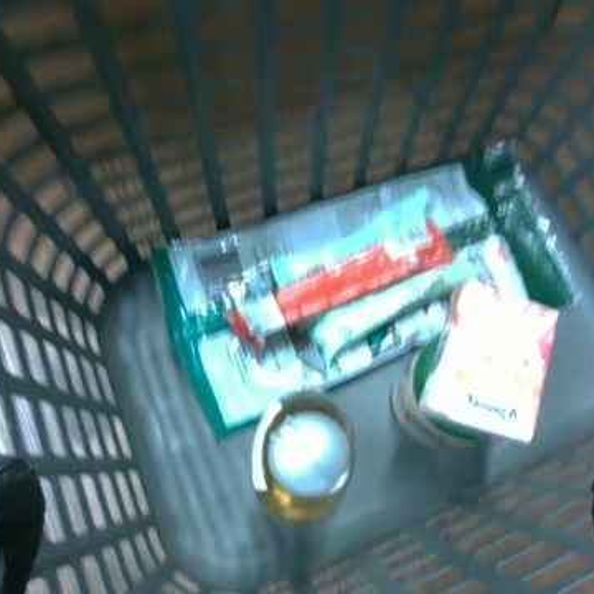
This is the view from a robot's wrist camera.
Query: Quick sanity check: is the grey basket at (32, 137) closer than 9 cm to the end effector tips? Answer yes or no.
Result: No.
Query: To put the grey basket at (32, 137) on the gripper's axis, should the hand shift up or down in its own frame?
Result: Up.
